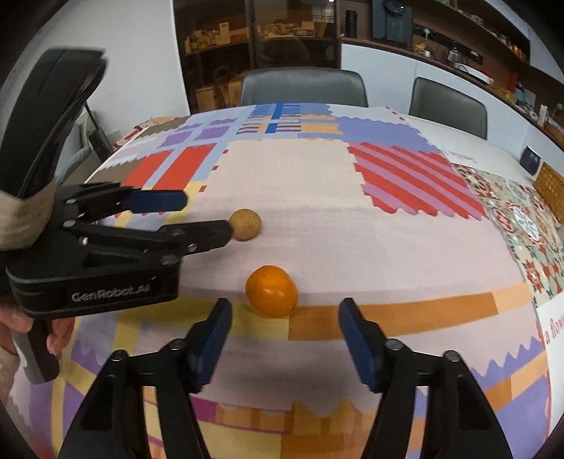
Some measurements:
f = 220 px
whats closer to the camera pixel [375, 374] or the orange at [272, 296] Pixel [375, 374] is nearer the lens.
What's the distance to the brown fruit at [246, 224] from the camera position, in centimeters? Depth: 17.0 cm.
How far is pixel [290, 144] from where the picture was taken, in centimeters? The depth is 30.7 cm.
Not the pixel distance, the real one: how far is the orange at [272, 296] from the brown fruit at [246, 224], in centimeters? Around 6.9 cm, point to point.
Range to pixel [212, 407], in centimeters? About 9.9 cm from the camera.
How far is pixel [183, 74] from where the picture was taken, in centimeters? It's roughly 81.8 cm from the lens.
